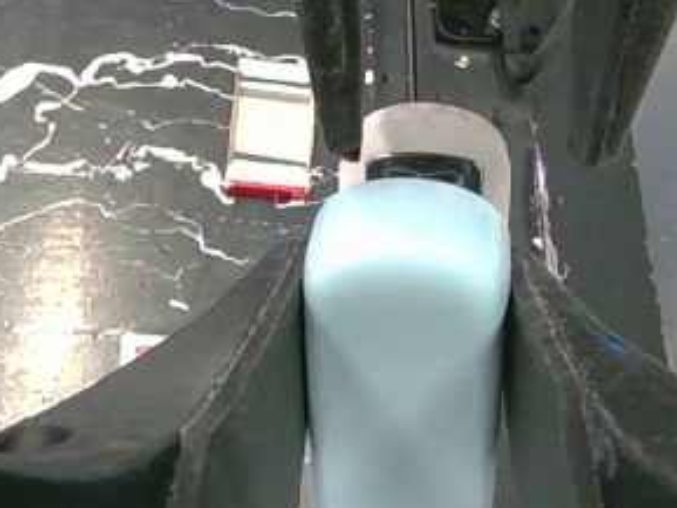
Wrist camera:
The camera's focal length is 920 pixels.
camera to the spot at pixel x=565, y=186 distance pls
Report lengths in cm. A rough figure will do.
Roughly 46 centimeters
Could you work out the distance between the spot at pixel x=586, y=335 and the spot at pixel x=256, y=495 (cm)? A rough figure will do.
Roughly 4 centimeters
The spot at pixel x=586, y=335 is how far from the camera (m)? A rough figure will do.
Roughly 0.10 meters
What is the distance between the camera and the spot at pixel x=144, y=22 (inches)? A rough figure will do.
Roughly 18 inches
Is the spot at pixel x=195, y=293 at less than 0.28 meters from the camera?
No
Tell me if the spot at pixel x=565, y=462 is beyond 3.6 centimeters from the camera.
Yes
